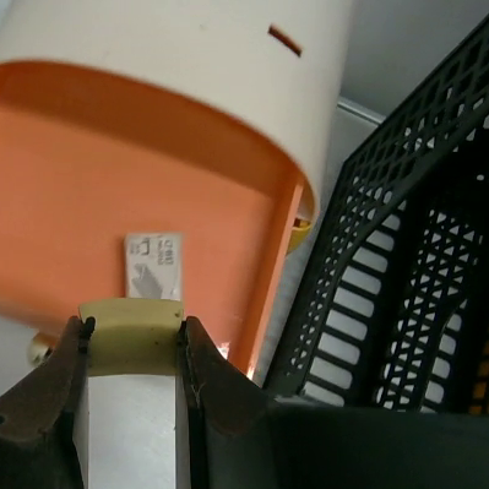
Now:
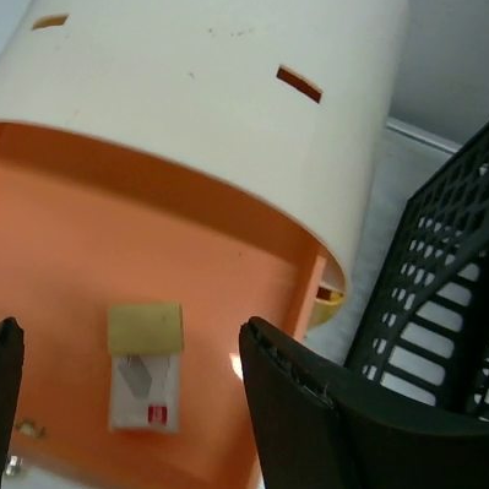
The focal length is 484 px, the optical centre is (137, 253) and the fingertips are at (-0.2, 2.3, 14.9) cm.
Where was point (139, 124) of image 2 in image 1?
[162, 64]
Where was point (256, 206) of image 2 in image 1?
[251, 142]
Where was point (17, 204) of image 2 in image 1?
[24, 145]
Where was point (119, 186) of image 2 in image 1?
[119, 129]
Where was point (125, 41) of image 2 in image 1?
out of view
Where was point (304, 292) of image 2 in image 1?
[284, 217]
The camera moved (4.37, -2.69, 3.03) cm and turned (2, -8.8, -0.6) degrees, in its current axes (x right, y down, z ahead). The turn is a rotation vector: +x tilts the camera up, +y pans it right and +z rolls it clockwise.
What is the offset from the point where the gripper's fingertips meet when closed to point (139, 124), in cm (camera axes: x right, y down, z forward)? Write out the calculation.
In image 1: (162, 64)
Lens distortion: small
With the camera's turn undone = (162, 64) rotated by (-2, 8.8, 0.6) degrees = (239, 80)
Parallax in x = 239 − 139 = 100 px
Pixels from centre = 239 − 137 = 102 px
Depth = (focal length × move right − pixels from centre × move ahead) ÷ parallax = (484 × 4.37 − 102 × 3.03) ÷ 100 = (2115.08 − 309.06) ÷ 100 = 1806.02 ÷ 100 = 18.1 cm
Right of the camera = (x − centre x) × depth ÷ focal length = (139 − 137) × 18.1 ÷ 484 = 0.1 cm
Down from the camera = (y − centre y) × depth ÷ focal length = (124 − 253) × 18.1 ÷ 484 = -4.8 cm
From the fingertips = (right, down, depth) − fingertips = (0.1, -4.8, 18.1) − (-0.2, 2.3, 14.9) = (0.3, -7.1, 3.2) cm
Between the fingers? no
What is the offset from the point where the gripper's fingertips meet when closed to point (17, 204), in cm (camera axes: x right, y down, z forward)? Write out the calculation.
In image 1: (24, 145)
Lens distortion: small
With the camera's turn undone = (24, 145) rotated by (-2, 8.8, 0.6) degrees = (102, 164)
Parallax in x = 102 − 17 = 85 px
Pixels from centre = 102 − 137 = -35 px
Depth = (focal length × move right − pixels from centre × move ahead) ÷ parallax = (484 × 4.37 − (-35) × 3.03) ÷ 85 = (2115.08 − (-106.05)) ÷ 85 = 2221.13 ÷ 85 = 26.1 cm
Right of the camera = (x − centre x) × depth ÷ focal length = (17 − 137) × 26.1 ÷ 484 = -6.5 cm
Down from the camera = (y − centre y) × depth ÷ focal length = (204 − 253) × 26.1 ÷ 484 = -2.6 cm
From the fingertips = (right, down, depth) − fingertips = (-6.5, -2.6, 26.1) − (-0.2, 2.3, 14.9) = (-6.3, -4.9, 11.2) cm
Between the fingers? no
